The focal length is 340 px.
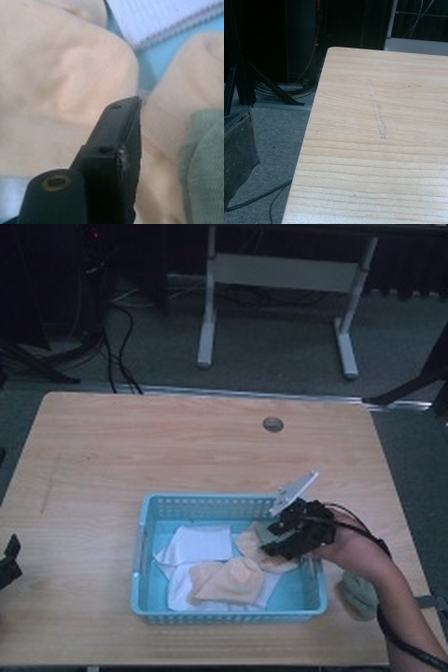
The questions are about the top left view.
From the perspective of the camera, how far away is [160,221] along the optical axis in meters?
0.144

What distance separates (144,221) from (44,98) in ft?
0.237

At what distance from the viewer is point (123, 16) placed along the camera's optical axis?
0.574ft

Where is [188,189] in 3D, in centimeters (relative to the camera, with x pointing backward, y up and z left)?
(-13.0, -3.0, -3.0)

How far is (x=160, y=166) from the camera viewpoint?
0.150 m

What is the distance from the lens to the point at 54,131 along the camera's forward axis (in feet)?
0.520

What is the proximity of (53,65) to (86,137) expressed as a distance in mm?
38

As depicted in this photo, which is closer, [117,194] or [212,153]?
[117,194]

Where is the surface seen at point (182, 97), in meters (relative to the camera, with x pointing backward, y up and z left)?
(-0.158, 0.007, -0.033)

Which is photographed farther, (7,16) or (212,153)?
(7,16)

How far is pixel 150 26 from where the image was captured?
0.171 m

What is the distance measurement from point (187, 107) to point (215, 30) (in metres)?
0.046

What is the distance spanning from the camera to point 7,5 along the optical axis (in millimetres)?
165

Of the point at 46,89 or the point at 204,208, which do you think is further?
the point at 46,89

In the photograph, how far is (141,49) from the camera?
174mm

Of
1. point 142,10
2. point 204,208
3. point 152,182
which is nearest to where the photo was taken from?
point 204,208

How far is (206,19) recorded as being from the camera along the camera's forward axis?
170 mm

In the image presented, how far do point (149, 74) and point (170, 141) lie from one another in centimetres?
3.9

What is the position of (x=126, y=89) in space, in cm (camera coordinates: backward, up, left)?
(-15.8, 1.0, -0.7)

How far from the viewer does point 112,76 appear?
16.1 cm

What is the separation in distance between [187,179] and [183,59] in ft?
0.198

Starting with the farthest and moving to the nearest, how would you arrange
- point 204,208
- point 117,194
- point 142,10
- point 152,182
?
point 142,10, point 152,182, point 204,208, point 117,194
